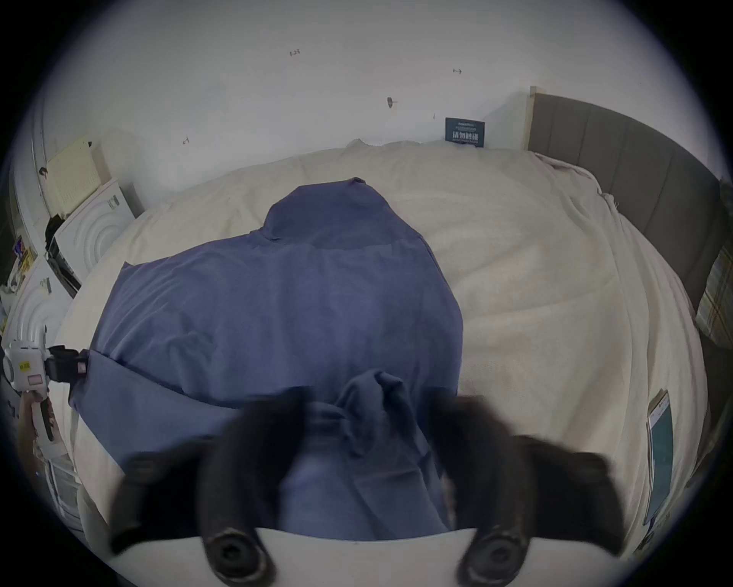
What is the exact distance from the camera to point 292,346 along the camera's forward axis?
7.74 inches

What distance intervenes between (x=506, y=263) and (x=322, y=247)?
203mm

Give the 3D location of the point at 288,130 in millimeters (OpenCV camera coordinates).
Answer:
(-322, -672, 690)

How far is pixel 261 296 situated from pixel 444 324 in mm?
204

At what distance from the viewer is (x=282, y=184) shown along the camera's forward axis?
437mm

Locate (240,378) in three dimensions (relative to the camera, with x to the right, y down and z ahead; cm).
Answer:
(-12.1, 8.2, 17.7)

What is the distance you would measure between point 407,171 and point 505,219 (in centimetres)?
24.1

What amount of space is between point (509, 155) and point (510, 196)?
1.466 feet

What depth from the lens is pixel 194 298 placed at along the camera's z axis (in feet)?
0.69

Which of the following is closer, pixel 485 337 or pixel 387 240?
pixel 485 337

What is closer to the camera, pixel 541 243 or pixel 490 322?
pixel 490 322

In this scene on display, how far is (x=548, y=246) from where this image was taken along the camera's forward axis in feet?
0.69

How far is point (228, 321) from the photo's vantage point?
222 millimetres

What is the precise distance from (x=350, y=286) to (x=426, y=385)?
0.13 metres

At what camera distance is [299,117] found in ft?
2.15

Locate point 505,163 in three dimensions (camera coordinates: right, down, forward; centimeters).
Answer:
(38.5, -35.9, 45.0)

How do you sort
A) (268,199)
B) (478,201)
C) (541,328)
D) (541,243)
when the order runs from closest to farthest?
1. (541,328)
2. (541,243)
3. (478,201)
4. (268,199)

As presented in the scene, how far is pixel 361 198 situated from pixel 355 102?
685 mm

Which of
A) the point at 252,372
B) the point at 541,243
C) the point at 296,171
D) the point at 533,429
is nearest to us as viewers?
the point at 533,429

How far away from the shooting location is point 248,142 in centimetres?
70.9

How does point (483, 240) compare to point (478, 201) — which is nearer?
point (483, 240)

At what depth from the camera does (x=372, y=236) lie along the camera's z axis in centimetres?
24.3

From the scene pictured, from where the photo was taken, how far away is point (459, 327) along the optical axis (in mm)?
157
